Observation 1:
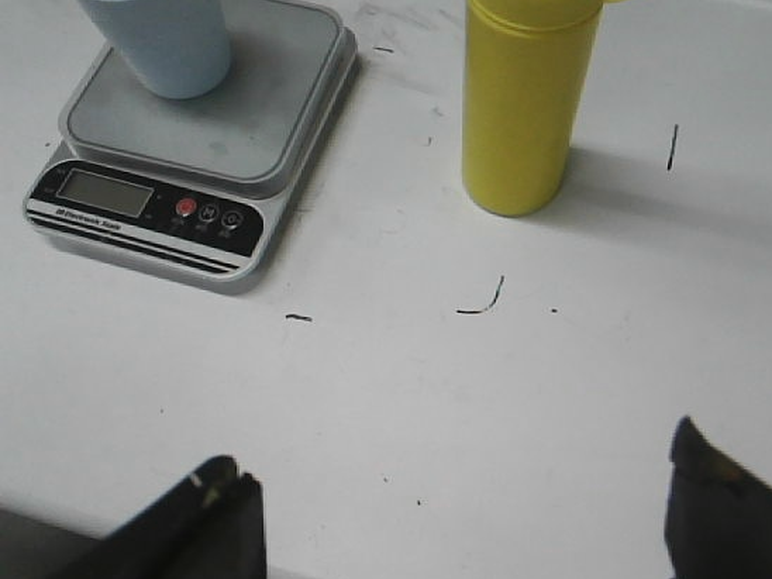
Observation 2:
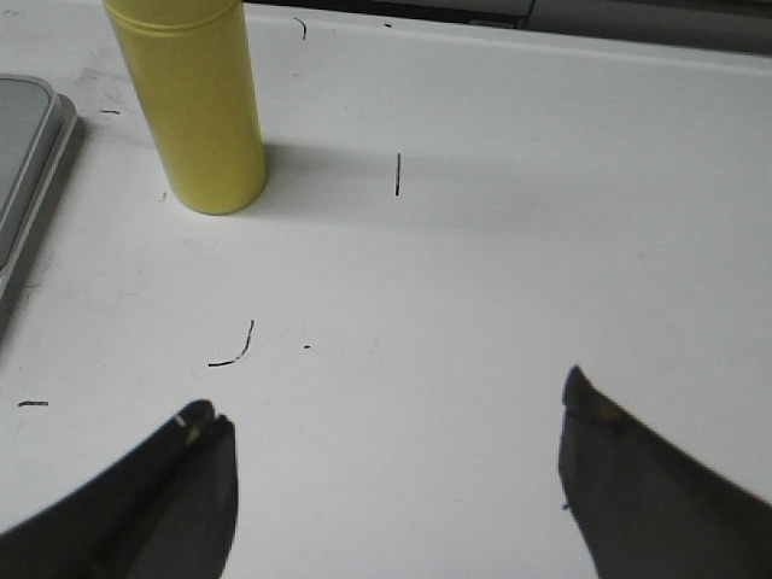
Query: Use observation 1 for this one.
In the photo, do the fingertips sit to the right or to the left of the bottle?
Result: Left.
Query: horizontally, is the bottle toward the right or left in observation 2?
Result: Left.
